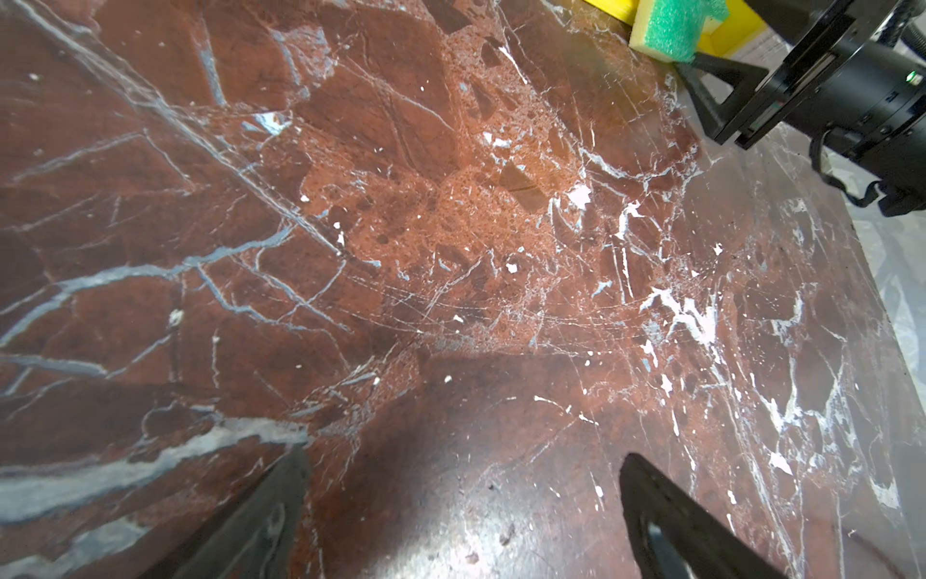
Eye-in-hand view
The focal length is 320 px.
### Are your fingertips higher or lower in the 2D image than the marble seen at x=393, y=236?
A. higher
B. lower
B. lower

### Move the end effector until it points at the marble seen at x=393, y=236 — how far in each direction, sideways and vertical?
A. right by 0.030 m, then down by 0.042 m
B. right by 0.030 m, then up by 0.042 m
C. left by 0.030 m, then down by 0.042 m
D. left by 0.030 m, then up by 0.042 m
D. left by 0.030 m, then up by 0.042 m

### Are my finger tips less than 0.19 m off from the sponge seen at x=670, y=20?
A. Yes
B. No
B. No

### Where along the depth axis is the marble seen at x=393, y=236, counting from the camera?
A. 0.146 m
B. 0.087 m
A. 0.146 m

